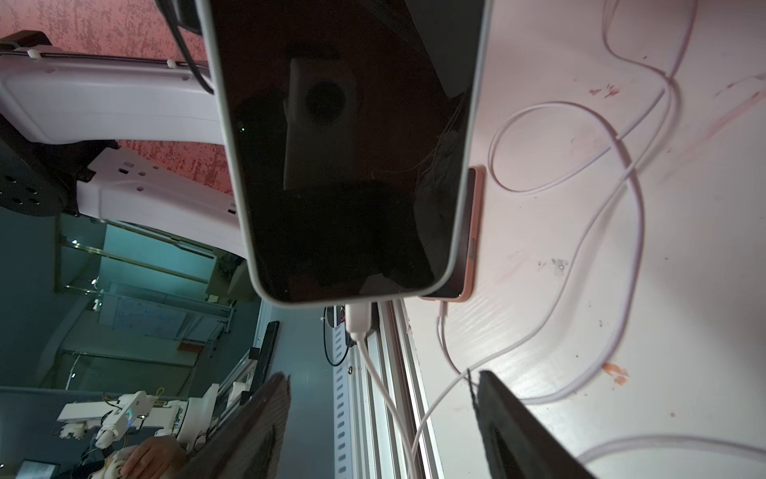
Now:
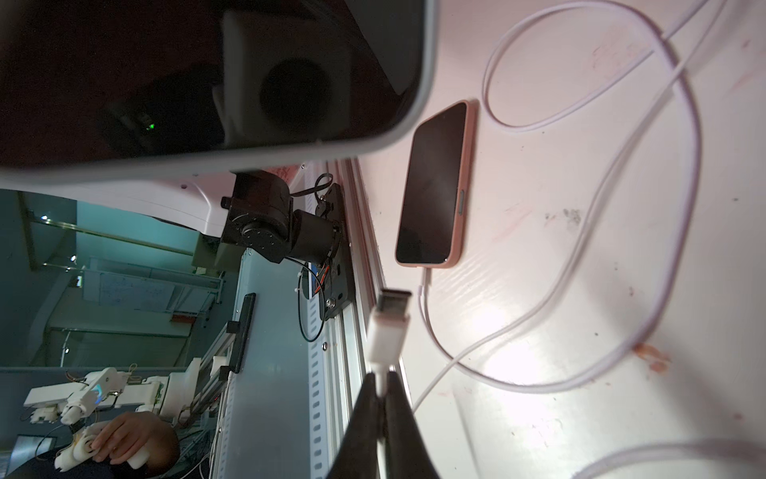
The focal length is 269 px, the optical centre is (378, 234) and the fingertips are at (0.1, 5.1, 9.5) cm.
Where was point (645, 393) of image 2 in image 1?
[612, 401]
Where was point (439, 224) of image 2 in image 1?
[454, 265]
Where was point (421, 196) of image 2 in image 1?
[441, 242]
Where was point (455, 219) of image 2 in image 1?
[467, 262]
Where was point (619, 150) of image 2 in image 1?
[591, 218]
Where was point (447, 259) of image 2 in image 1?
[461, 295]
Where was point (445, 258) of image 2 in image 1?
[459, 293]
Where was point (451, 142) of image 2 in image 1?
[464, 199]
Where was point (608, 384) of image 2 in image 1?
[586, 394]
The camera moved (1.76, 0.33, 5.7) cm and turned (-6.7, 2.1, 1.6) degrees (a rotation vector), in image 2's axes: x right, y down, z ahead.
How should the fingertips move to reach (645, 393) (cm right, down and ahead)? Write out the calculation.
Match in image 1: (612, 401)
Lens distortion: small
Corrected for the turn = (612, 401) rotated by (6.7, -2.1, -1.6) degrees = (586, 350)
Shift in x = 586 - 645 = -59 px
Pixels from centre = 586 - 378 = 208 px
Depth = (focal length * move right - pixels from centre * move ahead) / shift = (269 * 1.76 - 208 * 5.7) / (-59) = (473.44 - 1185.6) / (-59) = -712.16 / (-59) = 12.1 cm
Right of the camera ≈ 12.1 cm
Down from the camera ≈ 6.7 cm
From the fingertips = (right, down, depth) - fingertips = (12.1, 6.7, 12.1) - (0.1, 5.1, 9.5) = (12.0, 1.6, 2.6) cm
Between the fingers? no
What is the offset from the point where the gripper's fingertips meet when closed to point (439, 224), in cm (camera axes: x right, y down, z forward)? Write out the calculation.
Match in image 1: (454, 265)
Lens distortion: small
Corrected for the turn = (454, 265) rotated by (6.7, -2.1, -1.6) degrees = (443, 231)
Shift in y = 231 - 224 = 7 px, too small to triangulate
Depth ≈ 23.5 cm
Right of the camera = (x - centre x) * depth / focal length = (439 - 378) * 23.5 / 269 = 5.3 cm
Down from the camera = (y - centre y) * depth / focal length = (224 - 234) * 23.5 / 269 = -0.9 cm
From the fingertips = (right, down, depth) - fingertips = (5.3, -0.9, 23.5) - (0.1, 5.1, 9.5) = (5.2, -6.0, 14.0) cm
Between the fingers? no
